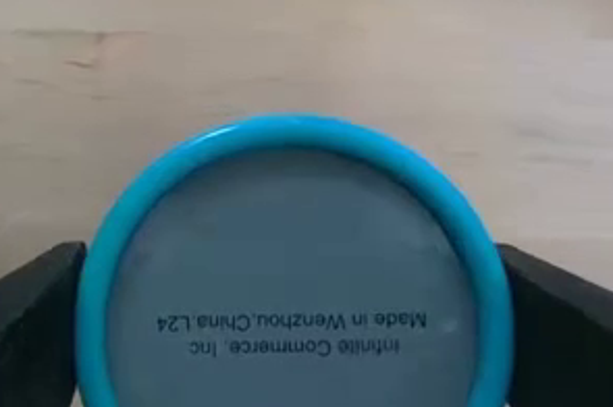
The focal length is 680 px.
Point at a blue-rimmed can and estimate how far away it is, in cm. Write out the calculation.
Pixel: (285, 320)
Edge pixels: (77, 318), (512, 318)
Size in the image = 512 − 77 = 435 px
Real size ≈ 6.0 cm
Distance from the camera = focal length × real size / size in the image = 680 × 6.0 / 435 = 9.4 cm
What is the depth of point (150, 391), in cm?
9.5
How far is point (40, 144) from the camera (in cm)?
15.5
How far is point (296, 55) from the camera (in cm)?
15.2
